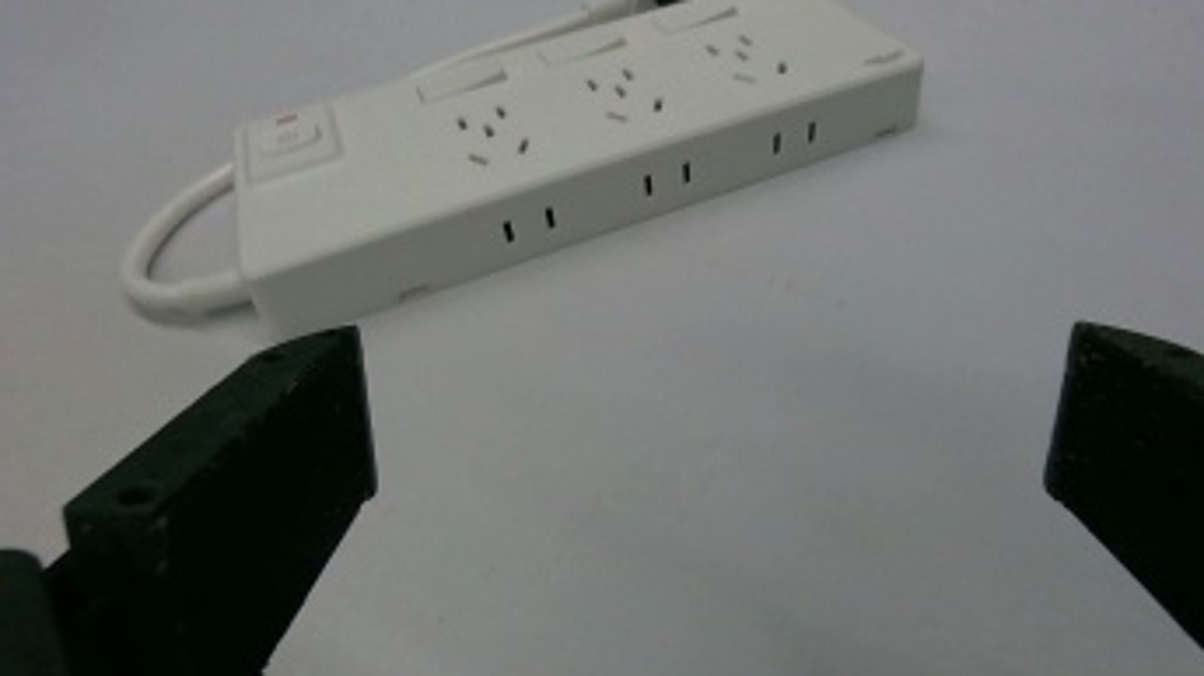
If the goal is to get the power strip nearer the photo's vertical midline, should I tap its right or left side? Return JSON. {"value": "left"}
To protect a centred gripper from the power strip, on which side should a bumper pad go, right or left? Return JSON. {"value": "left"}
